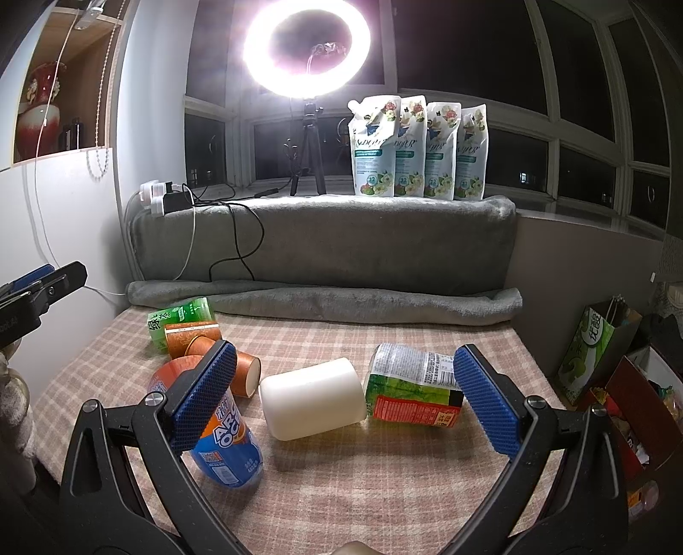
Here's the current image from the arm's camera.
Need depth of the surface at (228, 129) from the camera.
A) 467 millimetres B) 2155 millimetres C) 1004 millimetres
Answer: C
Check which of the surface at (539, 147) and the surface at (438, 384) is farther from the camera.
A) the surface at (539, 147) B) the surface at (438, 384)
Answer: A
Depth reading at the surface at (251, 429)?
A) 56 millimetres B) 115 millimetres C) 236 millimetres D) 27 millimetres
Answer: C
Of the two, the surface at (203, 178) and the surface at (423, 302), which one is farther back?
A) the surface at (423, 302) B) the surface at (203, 178)
Answer: B
Camera-to-surface at (194, 97) range?
A) 704 millimetres B) 336 millimetres
Answer: A
Give the 3D distance separating the surface at (251, 429) and the surface at (423, 302).
A) 177 millimetres B) 102 millimetres C) 307 millimetres D) 533 millimetres
Answer: C
Estimate, in the real 3D scene, the distance from the surface at (203, 178) to the surface at (194, 97).
A) 353 millimetres B) 186 millimetres
Answer: A
